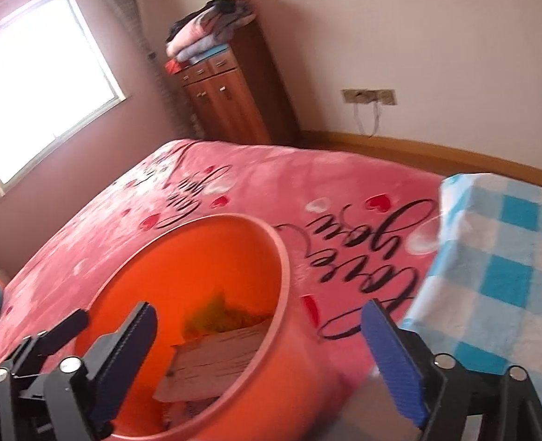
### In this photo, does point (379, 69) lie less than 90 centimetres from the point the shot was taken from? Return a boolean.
false

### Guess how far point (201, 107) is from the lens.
around 225.6 centimetres

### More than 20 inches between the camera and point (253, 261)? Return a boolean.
false

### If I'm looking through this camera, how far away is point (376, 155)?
around 160.2 centimetres

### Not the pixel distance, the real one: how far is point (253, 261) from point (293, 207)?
around 37.9 centimetres

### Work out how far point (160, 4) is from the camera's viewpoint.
around 195.8 centimetres

